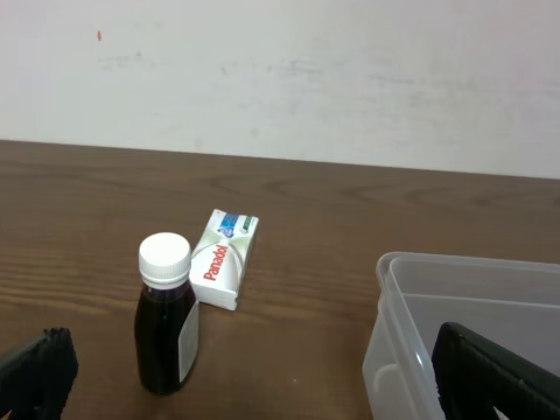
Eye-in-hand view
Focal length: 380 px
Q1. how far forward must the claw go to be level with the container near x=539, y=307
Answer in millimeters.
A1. 139 mm

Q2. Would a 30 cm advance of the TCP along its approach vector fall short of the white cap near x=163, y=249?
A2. no

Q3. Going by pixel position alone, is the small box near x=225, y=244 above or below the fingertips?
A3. above

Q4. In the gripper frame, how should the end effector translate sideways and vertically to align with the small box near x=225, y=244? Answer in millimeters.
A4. left by 19 mm and down by 118 mm

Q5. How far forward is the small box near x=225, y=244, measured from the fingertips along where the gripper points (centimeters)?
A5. 24.4 cm

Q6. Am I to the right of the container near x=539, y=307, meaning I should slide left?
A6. no

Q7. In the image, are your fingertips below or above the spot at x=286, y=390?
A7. above

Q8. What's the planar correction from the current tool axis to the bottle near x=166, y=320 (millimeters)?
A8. left by 46 mm and down by 84 mm

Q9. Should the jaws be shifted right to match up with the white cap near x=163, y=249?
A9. no

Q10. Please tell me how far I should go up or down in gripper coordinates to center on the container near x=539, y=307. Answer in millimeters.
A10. down by 107 mm

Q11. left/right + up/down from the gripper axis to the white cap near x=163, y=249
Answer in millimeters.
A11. left by 47 mm and down by 44 mm

